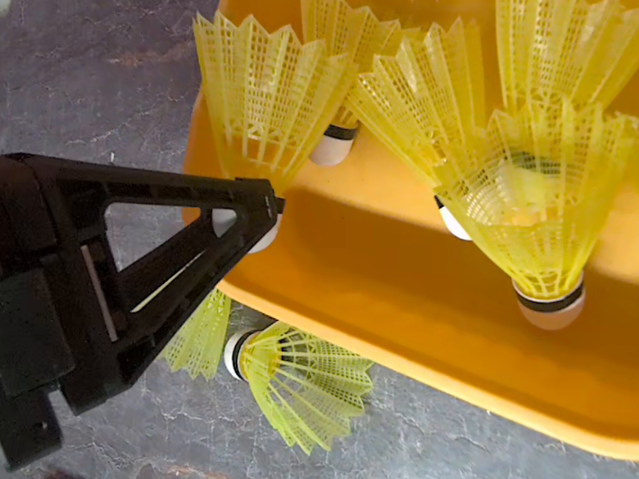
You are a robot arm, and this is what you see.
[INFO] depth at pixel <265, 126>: 211 mm
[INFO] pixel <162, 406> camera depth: 362 mm
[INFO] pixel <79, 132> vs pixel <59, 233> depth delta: 283 mm
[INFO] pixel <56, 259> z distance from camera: 156 mm
